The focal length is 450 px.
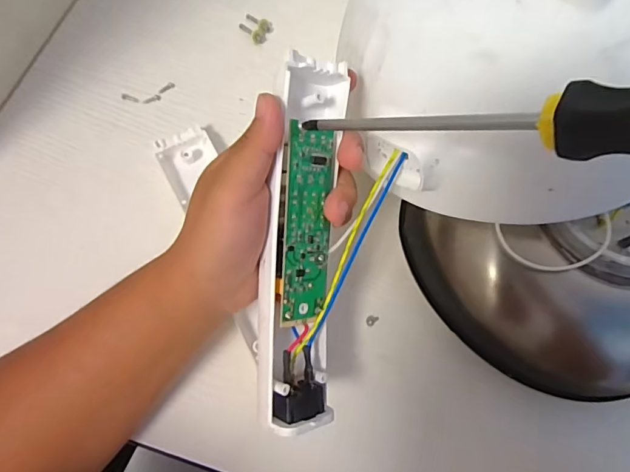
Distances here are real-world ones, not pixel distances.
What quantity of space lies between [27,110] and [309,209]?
0.28 meters

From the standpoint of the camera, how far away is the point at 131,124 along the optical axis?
14.24 inches

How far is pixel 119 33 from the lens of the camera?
38.7 cm

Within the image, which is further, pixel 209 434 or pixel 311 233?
pixel 209 434

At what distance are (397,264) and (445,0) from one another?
17.9 cm

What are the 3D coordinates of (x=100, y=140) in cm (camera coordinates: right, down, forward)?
(-17.0, -7.6, 35.5)

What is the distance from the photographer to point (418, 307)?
32.8 cm

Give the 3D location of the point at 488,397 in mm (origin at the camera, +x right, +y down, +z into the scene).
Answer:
(119, 111, 307)

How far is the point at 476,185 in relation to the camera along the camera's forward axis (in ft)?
0.84

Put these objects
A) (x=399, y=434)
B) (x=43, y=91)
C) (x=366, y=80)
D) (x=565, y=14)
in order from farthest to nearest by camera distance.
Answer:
(x=43, y=91)
(x=399, y=434)
(x=366, y=80)
(x=565, y=14)

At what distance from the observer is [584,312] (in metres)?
0.29

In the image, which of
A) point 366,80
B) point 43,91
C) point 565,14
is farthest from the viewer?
point 43,91

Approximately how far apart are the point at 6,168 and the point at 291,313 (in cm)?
26.1

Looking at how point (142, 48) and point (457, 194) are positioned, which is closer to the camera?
point (457, 194)

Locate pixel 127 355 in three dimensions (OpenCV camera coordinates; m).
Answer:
(-0.094, 0.060, 0.225)

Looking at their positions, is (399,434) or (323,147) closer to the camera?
(323,147)

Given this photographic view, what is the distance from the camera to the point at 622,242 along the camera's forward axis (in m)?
0.27

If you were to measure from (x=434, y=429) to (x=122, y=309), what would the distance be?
21.5 cm

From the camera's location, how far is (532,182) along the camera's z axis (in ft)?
0.80

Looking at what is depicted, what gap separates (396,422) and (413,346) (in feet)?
0.17

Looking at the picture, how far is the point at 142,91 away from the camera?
14.60 inches

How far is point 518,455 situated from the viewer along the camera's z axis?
295mm

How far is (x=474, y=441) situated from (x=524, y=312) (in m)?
0.09
